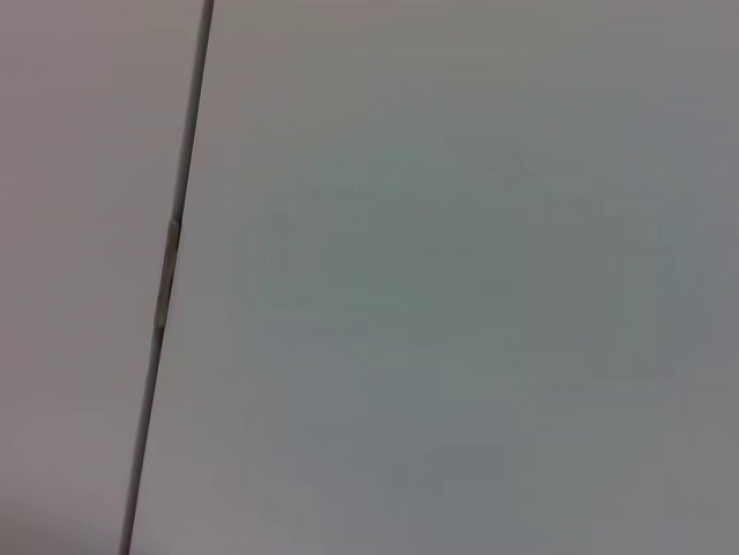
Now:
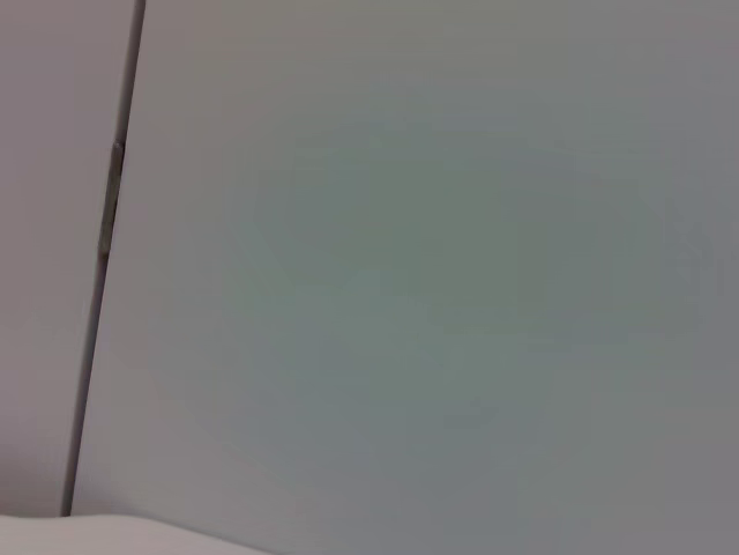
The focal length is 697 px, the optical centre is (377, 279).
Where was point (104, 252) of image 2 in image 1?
[160, 326]
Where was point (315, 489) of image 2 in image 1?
out of view
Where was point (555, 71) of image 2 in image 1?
[608, 143]
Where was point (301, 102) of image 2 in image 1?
[354, 178]
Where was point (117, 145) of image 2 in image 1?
[173, 222]
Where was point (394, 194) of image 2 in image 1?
[447, 266]
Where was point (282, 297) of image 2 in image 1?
[335, 368]
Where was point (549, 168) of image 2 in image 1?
[603, 238]
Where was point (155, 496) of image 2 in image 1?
out of view
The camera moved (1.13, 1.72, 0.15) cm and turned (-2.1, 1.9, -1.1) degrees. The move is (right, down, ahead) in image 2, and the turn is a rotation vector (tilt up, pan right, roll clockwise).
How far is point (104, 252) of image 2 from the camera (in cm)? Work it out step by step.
Same point in image 1: (160, 326)
Lens distortion: small
Without the rotation = (160, 326) rotated by (2.1, -1.9, 1.1) degrees = (134, 296)
Shift in y = 296 - 252 = 44 px
Pixels from centre = 296 - 279 = 17 px
Depth = (focal length * move down - pixels from centre * move ahead) / shift = (697 * 1.72 - 17 * 0.15) / 44 = (1198.84 - 2.55) / 44 = 1196.29 / 44 = 27.2 cm
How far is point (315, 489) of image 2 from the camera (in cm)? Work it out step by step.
Same point in image 1: out of view, so can't triangulate
Depth: about 29.2 cm
